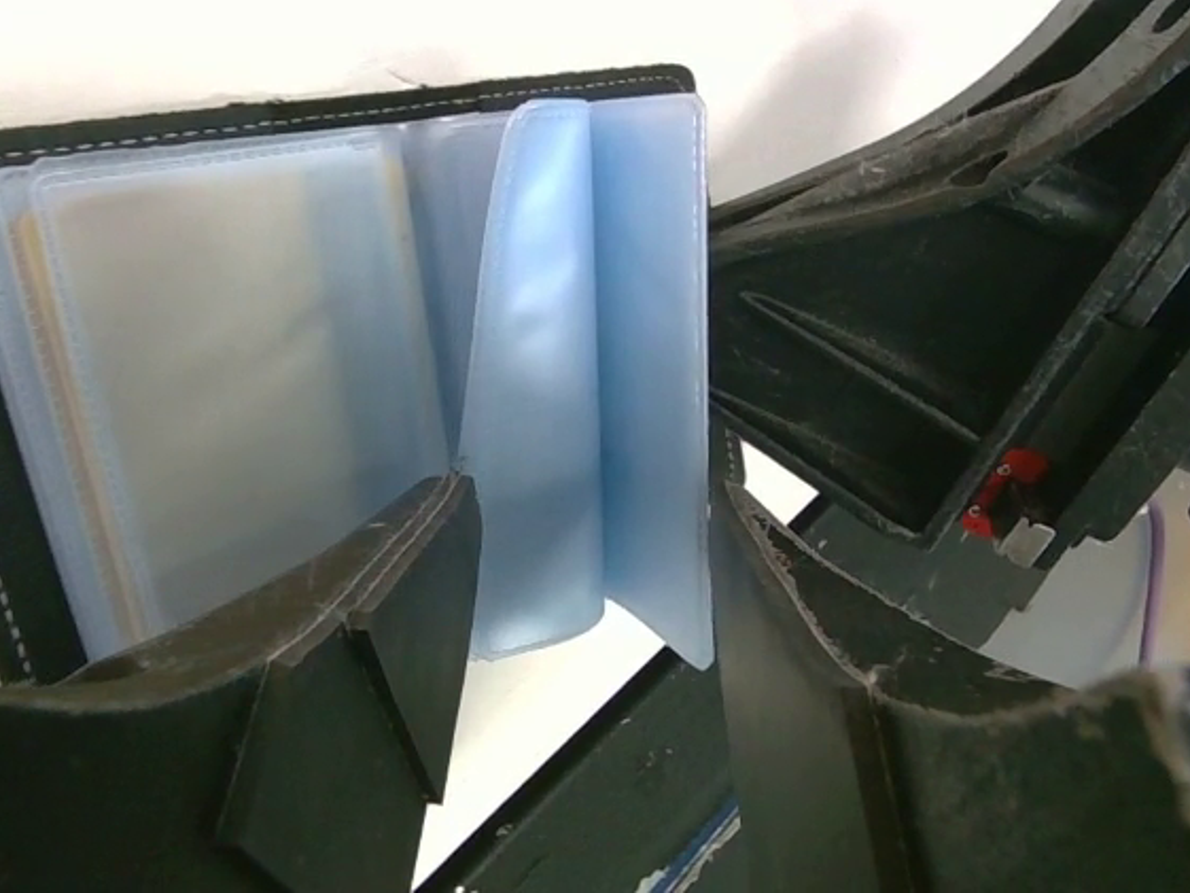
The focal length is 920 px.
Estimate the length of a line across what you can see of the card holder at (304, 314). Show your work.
True size ≈ 10.2 cm
Edges: (2, 392), (706, 380)
Apparent size = sqrt((706 - 2)^2 + (392 - 380)^2) = 704 px
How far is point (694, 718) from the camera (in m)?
0.258
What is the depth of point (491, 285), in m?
0.139
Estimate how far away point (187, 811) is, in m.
0.054
